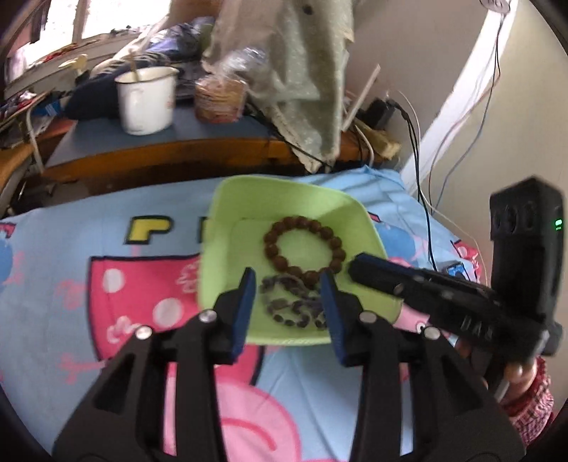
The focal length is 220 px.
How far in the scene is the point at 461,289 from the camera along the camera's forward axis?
11.9 centimetres

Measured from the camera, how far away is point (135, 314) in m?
0.148

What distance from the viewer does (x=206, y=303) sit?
0.135m

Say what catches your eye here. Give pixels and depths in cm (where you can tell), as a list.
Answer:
- snack bag (220,100): 27.9 cm
- white enamel mug (146,100): 20.5 cm
- brown bead bracelet (304,249)
- light green tray (227,227): 22.9 cm
- dark purple bead necklace (295,306)
- draped grey-green cloth (302,71): 26.0 cm

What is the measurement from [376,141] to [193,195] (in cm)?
36.5

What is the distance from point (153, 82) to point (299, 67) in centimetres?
20.3

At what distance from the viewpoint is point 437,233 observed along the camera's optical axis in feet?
1.204

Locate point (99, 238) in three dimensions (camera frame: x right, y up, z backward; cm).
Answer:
(-21.3, -1.6, -18.0)

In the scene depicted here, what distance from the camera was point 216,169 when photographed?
31.5cm

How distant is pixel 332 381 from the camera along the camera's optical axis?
16.0 cm

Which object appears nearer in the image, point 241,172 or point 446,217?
point 241,172

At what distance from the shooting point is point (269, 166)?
0.347 meters

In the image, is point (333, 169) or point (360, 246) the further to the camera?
point (333, 169)

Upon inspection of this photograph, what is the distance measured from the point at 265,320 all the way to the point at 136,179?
265mm

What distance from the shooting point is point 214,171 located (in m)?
0.315

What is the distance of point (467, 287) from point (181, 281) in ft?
0.797

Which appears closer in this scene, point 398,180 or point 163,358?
point 163,358

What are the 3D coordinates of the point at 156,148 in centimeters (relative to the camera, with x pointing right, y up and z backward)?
(-17.9, 10.4, -24.8)
